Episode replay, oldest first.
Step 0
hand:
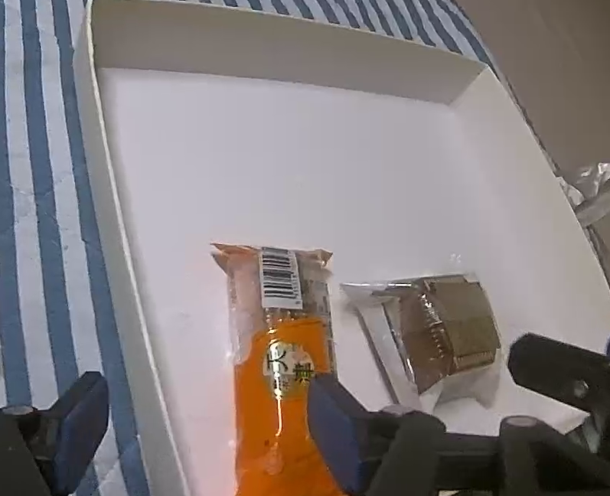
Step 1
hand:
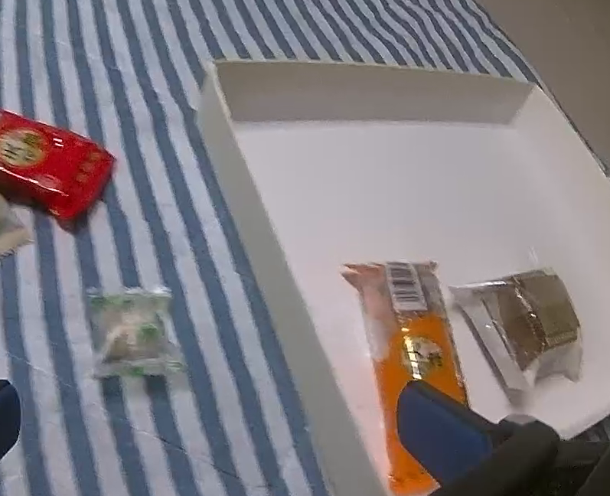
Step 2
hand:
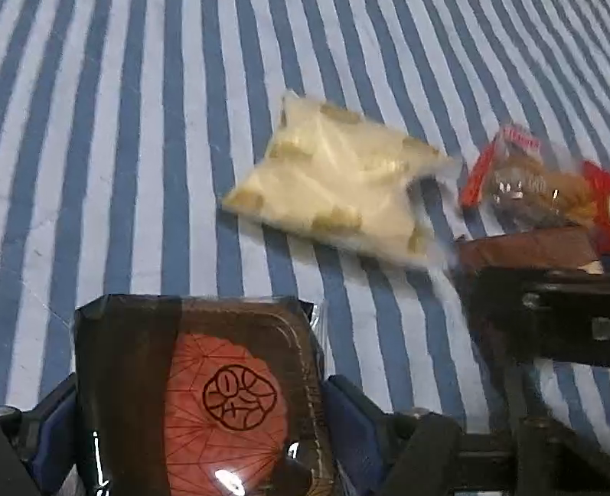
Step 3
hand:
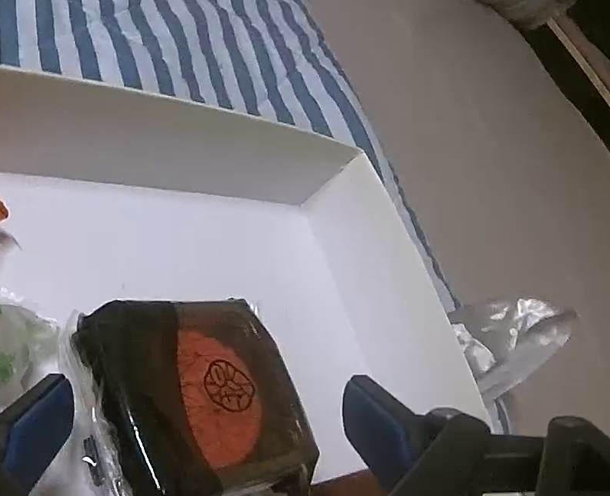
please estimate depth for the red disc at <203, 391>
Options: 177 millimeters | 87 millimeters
177 millimeters
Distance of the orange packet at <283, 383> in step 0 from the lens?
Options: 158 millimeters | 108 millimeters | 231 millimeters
231 millimeters
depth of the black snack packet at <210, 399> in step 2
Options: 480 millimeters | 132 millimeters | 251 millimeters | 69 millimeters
132 millimeters
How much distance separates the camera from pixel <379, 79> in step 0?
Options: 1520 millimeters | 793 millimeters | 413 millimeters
413 millimeters
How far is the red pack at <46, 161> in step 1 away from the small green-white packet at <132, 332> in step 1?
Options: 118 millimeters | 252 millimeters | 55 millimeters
118 millimeters
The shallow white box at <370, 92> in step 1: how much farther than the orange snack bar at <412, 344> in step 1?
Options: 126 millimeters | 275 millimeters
126 millimeters
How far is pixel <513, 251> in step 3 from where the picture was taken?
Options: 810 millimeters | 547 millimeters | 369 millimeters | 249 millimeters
547 millimeters
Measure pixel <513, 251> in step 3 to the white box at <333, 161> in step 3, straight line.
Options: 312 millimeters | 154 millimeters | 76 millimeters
312 millimeters
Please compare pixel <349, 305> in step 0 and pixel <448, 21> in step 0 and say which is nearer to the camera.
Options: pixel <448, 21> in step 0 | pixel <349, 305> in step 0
pixel <349, 305> in step 0
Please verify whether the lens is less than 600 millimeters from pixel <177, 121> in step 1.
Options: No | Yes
Yes
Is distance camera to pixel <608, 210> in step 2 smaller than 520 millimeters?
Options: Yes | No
Yes
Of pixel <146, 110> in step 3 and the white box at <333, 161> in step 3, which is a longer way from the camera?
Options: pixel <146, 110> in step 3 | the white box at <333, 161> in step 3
the white box at <333, 161> in step 3
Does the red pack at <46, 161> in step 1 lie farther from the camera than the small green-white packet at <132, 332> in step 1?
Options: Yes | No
Yes
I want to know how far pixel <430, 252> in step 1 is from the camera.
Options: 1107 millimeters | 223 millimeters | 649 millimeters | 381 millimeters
381 millimeters
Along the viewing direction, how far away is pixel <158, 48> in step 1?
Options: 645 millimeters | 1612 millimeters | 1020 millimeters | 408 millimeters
408 millimeters
